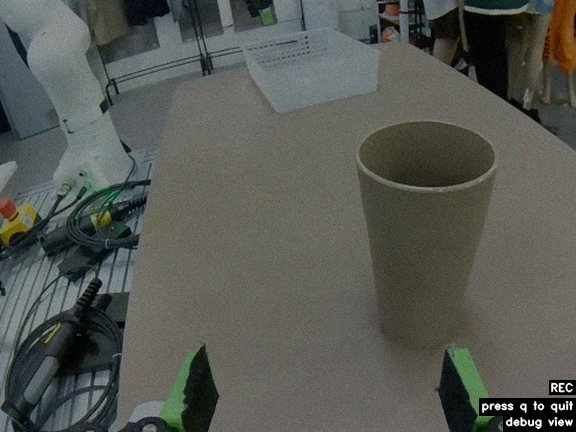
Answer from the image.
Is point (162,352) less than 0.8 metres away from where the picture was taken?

yes

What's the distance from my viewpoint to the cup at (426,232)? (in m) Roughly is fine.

approx. 0.23 metres

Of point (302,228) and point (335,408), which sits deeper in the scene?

point (302,228)

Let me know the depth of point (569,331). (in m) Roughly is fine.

approx. 0.29 metres

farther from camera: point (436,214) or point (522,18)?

point (522,18)

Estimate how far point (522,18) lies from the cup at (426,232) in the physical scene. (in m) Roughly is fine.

approx. 2.17 metres

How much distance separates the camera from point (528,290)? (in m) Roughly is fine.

approx. 0.33 metres

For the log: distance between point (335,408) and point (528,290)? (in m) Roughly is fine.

approx. 0.20 metres

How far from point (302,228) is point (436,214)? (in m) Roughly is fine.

approx. 0.25 metres

